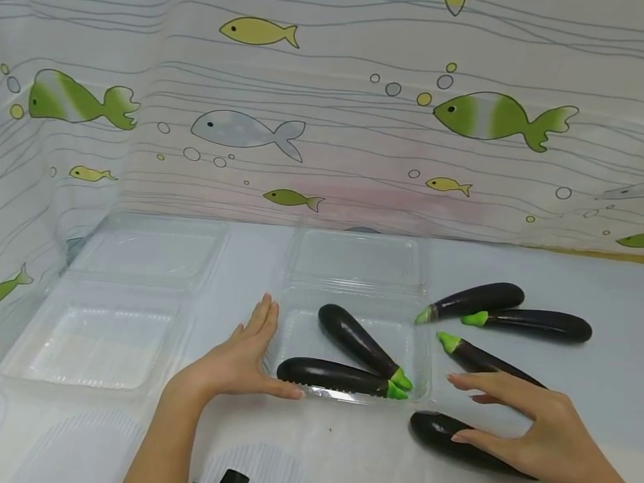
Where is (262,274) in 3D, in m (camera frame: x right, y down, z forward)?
(-0.095, 0.059, 0.597)

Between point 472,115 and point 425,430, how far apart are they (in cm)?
44.2

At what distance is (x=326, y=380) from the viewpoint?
0.453m

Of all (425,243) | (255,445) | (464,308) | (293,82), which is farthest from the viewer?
(425,243)

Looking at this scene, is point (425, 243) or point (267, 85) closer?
point (267, 85)

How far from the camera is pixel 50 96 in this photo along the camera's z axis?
47.3cm

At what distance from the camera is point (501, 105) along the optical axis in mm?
497

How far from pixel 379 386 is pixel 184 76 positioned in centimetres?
50.5

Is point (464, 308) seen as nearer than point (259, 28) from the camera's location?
No

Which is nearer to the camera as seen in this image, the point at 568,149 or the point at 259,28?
the point at 259,28

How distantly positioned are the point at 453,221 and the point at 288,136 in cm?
30.8

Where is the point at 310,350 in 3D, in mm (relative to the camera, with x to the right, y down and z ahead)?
(-16, 164, 502)

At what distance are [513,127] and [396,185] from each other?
0.176m

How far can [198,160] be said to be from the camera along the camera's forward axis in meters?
0.598

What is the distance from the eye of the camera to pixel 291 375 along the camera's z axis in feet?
1.490

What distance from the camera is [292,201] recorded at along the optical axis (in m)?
0.650

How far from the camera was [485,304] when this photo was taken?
54.6 centimetres

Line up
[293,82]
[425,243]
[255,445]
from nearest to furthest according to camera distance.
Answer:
[255,445] → [293,82] → [425,243]

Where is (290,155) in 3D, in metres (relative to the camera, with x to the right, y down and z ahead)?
(-0.049, -0.145, 0.584)

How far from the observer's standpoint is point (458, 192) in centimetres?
60.0

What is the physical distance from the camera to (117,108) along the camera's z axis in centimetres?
46.8

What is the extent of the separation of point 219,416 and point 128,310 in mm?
234

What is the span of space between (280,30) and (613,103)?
0.408 metres
